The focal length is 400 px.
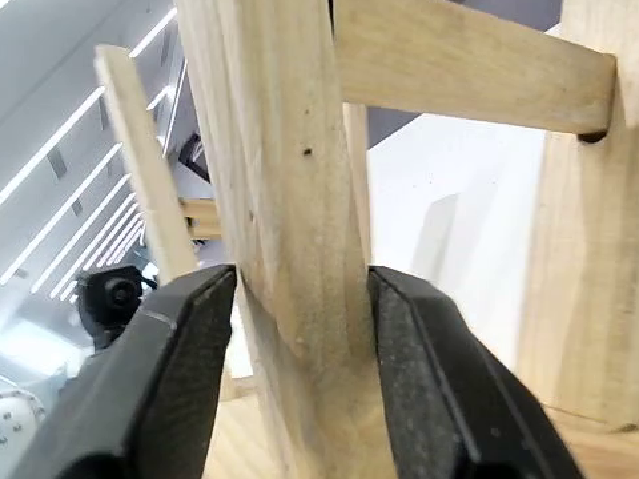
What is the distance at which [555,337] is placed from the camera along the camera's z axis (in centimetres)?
15.4

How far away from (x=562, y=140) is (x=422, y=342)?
0.124 metres

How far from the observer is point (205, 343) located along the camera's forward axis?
8.2 centimetres

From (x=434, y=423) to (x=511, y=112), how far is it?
10.3 centimetres

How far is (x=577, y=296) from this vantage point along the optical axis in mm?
148

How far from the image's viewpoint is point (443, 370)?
2.47 inches

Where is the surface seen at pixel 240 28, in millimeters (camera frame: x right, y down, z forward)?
(-16, -43, 83)

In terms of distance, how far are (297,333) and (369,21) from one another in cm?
7.7

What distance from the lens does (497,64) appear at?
0.400 ft

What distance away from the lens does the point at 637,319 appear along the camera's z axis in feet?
0.444

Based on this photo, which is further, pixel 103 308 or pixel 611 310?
pixel 103 308

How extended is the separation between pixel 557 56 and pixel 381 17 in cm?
6.3

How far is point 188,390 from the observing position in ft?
0.231

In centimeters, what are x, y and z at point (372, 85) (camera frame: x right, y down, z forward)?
(1.3, -3.9, 10.5)

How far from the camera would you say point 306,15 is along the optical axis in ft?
0.281

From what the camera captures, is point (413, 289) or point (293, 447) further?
point (293, 447)

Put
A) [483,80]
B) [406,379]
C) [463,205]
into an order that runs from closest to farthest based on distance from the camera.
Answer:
[406,379] < [483,80] < [463,205]

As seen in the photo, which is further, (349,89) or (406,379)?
(349,89)

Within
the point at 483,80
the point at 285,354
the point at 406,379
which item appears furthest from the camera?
the point at 483,80

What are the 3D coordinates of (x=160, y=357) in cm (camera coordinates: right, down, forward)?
(-2.6, 1.9, 6.4)

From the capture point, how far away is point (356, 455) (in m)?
0.103

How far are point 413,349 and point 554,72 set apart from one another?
107 mm

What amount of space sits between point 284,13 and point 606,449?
0.159 m
